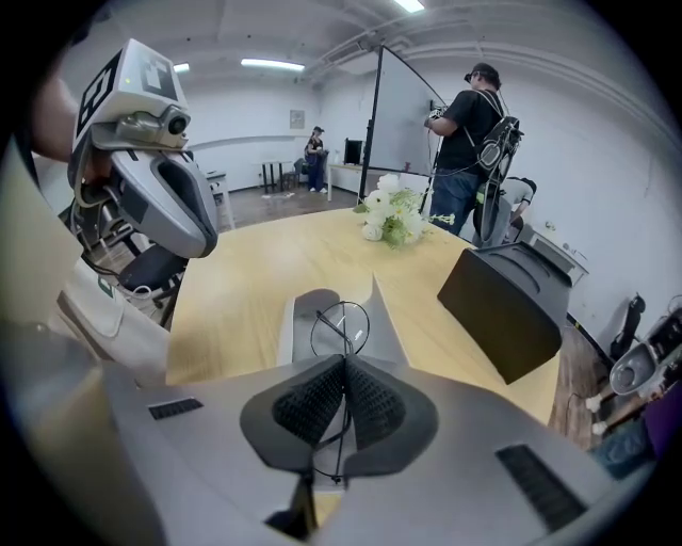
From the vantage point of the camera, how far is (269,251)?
29.4cm

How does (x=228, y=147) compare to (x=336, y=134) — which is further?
(x=336, y=134)

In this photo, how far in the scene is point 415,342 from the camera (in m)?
0.165

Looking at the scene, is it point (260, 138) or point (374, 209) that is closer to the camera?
point (374, 209)

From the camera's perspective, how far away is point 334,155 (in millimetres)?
2891

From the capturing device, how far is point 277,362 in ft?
0.457

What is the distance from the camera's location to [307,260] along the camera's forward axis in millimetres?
275

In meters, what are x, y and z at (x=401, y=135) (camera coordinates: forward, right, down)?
(1.068, 0.476, -1.181)

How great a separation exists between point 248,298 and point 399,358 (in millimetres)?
199

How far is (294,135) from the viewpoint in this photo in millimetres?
3811

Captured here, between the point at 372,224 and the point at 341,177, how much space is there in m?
4.444

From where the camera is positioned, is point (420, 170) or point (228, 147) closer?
point (420, 170)

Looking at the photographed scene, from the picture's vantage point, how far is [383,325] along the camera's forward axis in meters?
0.181

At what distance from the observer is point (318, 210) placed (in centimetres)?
281.1

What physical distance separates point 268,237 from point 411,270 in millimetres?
306

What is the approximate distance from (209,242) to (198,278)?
7.54 inches

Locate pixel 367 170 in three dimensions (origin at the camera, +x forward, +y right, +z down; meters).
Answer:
(1.050, 0.164, -0.774)
